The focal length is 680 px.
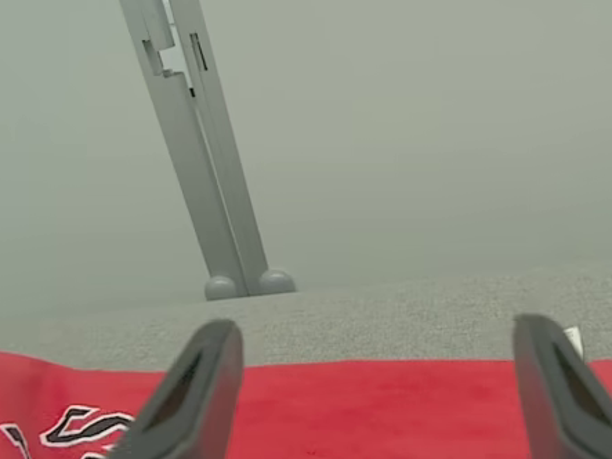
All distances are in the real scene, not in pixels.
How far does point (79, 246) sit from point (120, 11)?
0.28 meters

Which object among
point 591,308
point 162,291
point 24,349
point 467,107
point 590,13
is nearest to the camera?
point 591,308

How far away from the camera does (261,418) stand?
29.6 cm

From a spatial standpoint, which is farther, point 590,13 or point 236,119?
point 236,119

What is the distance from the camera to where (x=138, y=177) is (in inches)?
30.26

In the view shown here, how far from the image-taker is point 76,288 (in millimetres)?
842

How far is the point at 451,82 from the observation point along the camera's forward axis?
664 mm

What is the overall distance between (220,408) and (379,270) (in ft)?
2.21

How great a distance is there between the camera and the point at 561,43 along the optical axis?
63.0cm

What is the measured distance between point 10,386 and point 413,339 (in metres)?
0.21

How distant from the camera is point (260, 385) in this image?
31.1 centimetres

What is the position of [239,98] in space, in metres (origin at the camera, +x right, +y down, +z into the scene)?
(-0.066, -0.131, 0.710)

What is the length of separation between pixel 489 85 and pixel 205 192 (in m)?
0.32

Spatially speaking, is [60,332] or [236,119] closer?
[60,332]

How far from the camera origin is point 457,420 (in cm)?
25.9

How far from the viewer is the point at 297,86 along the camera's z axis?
69.3 centimetres

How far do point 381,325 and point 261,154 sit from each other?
378 mm

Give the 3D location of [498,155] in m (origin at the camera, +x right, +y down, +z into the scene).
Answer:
(0.194, -0.074, 0.683)

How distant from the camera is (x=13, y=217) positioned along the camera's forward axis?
2.674ft

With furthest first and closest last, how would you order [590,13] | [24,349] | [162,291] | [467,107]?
1. [162,291]
2. [467,107]
3. [590,13]
4. [24,349]

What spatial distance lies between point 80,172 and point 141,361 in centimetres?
43.0

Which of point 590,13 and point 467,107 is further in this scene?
point 467,107

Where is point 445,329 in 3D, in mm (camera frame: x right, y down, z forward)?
(77, 56, 370)
